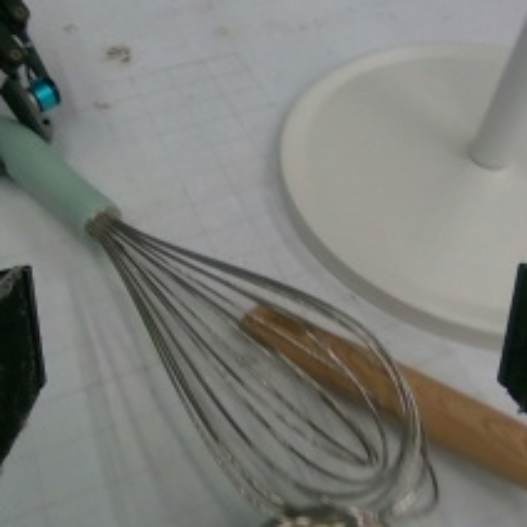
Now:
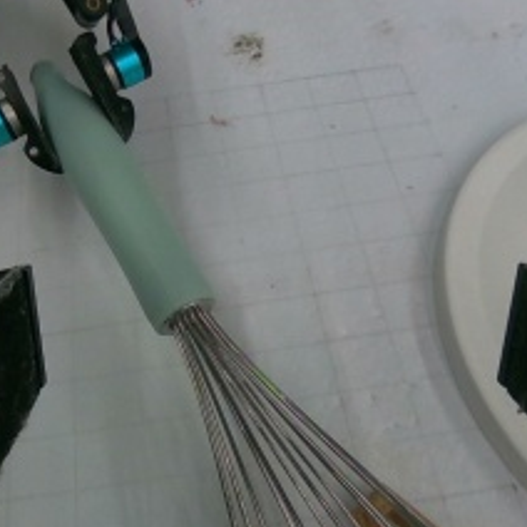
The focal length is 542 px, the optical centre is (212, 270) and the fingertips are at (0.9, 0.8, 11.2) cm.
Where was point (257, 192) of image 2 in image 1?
[138, 147]
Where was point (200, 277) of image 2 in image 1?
[103, 196]
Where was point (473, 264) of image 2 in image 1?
[302, 166]
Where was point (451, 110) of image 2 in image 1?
[277, 76]
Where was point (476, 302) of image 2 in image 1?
[308, 189]
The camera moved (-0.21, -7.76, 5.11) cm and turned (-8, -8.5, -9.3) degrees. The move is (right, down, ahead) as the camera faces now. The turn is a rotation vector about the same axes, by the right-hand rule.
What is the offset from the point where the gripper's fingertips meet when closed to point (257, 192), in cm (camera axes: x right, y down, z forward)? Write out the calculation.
In image 1: (138, 147)
Lens distortion: small
Without the rotation = (138, 147) rotated by (8, 8.5, 9.3) degrees = (245, 61)
Parallax in y = 61 − 192 = -131 px
Pixels from centre = 61 − 270 = -209 px
Depth = (focal length × move down − pixels from centre × move ahead) / parallax = (542 × (-7.76) − (-209) × 5.11) / (-131) = (-4205.92 − (-1067.99)) / (-131) = -3137.93 / (-131) = 24.0 cm
Right of the camera = (x − centre x) × depth / focal length = (257 − 212) × 24.0 / 542 = 2.0 cm
Down from the camera = (y − centre y) × depth / focal length = (192 − 270) × 24.0 / 542 = -3.5 cm
From the fingertips = (right, down, depth) − fingertips = (2.0, -3.5, 24.0) − (0.9, 0.8, 11.2) = (1.1, -4.3, 12.8) cm
Is that point where the fingertips would close? no
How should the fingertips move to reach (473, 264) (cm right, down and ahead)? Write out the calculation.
In image 1: (302, 166)
Lens distortion: small
Without the rotation = (302, 166) rotated by (8, 8.5, 9.3) degrees = (416, 103)
Parallax in y = 103 − 264 = -161 px
Pixels from centre = 103 − 270 = -167 px
Depth = (focal length × move down − pixels from centre × move ahead) / parallax = (542 × (-7.76) − (-167) × 5.11) / (-161) = (-4205.92 − (-853.37)) / (-161) = -3352.55 / (-161) = 20.8 cm
Right of the camera = (x − centre x) × depth / focal length = (473 − 212) × 20.8 / 542 = 10.0 cm
Down from the camera = (y − centre y) × depth / focal length = (264 − 270) × 20.8 / 542 = -0.2 cm
From the fingertips = (right, down, depth) − fingertips = (10.0, -0.2, 20.8) − (0.9, 0.8, 11.2) = (9.1, -1.0, 9.6) cm
Is that point where the fingertips would close? no
